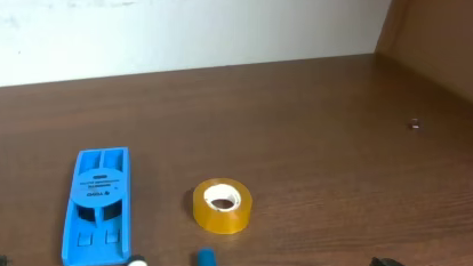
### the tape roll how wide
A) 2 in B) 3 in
A

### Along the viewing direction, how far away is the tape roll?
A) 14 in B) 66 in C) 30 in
A

